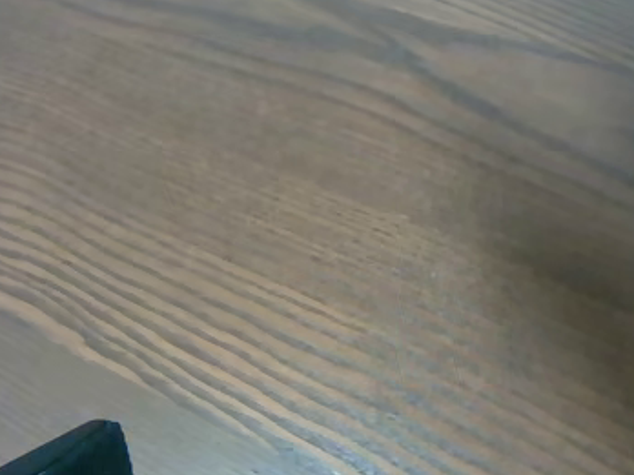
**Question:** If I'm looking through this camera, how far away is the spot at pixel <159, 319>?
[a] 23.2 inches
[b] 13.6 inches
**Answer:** [b]

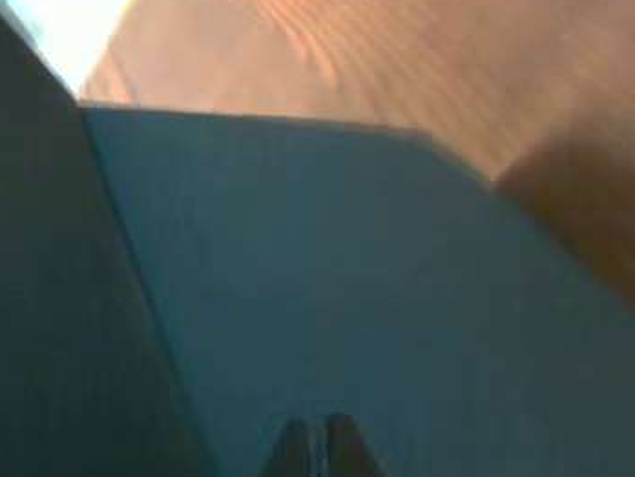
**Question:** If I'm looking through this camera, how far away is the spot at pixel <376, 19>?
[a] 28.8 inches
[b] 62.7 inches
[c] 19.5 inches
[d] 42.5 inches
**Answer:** [c]

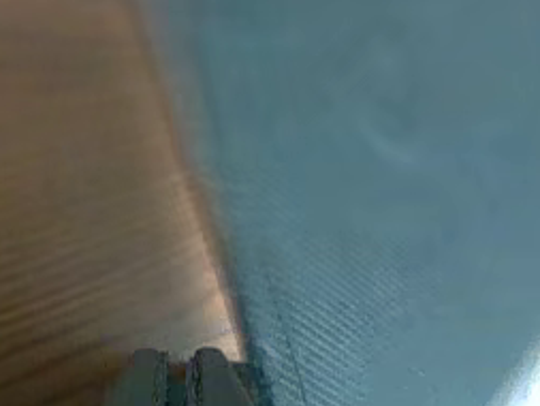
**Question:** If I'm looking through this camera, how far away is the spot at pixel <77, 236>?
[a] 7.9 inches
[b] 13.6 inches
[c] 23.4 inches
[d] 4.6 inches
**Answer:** [b]

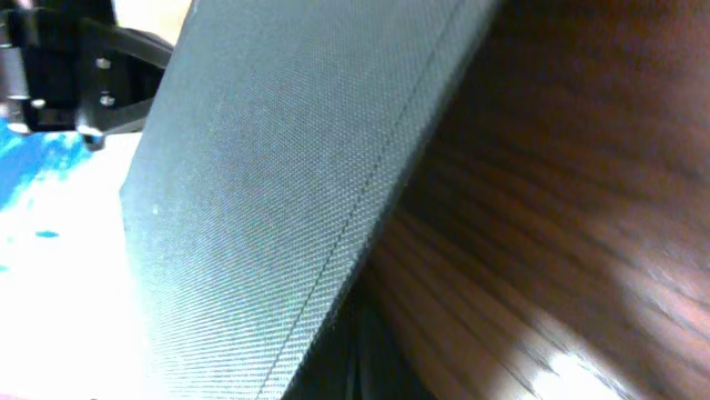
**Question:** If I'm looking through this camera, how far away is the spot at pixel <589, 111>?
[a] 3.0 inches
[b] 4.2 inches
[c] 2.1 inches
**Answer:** [a]

